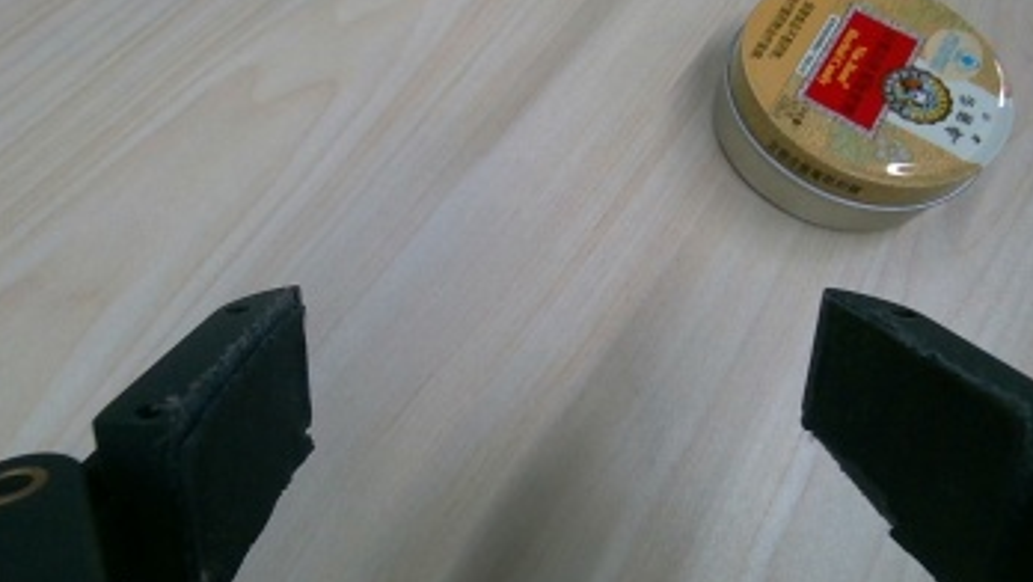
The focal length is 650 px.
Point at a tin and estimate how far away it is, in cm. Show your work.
Pixel: (862, 102)
Endpoints: (734, 42), (981, 165)
Span in pixels = √((981 − 734)² + (165 − 42)²) = 276 px
True span ≈ 6.6 cm
Depth = focal length × true span ÷ span in pixels = 650 × 6.6 ÷ 276 = 15.5 cm
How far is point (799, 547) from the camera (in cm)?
14.0
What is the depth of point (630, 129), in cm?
18.2
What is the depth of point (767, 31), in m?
0.167
